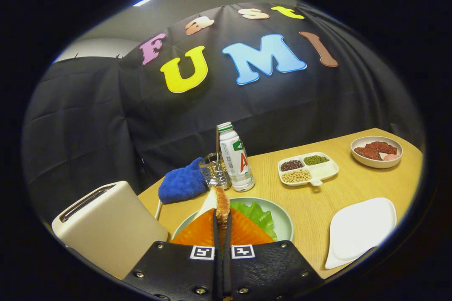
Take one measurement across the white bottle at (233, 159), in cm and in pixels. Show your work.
Actual size ~ 5.9 cm
Edge pixels: (224, 162), (246, 155)
Size in pixels = sqrt((246 - 224)**2 + (162 - 155)**2) = 23 px
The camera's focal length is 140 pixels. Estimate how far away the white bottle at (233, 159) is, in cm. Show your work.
Distance from the camera = focal length * actual size / size in pixels = 140 * 5.9 / 23 = 35.9 cm
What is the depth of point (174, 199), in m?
0.397
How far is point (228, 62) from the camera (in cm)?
53.5
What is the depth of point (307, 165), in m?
0.339
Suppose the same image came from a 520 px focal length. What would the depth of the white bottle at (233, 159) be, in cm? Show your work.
Distance from the camera = focal length * actual size / size in pixels = 520 * 5.9 / 23 = 133.4 cm
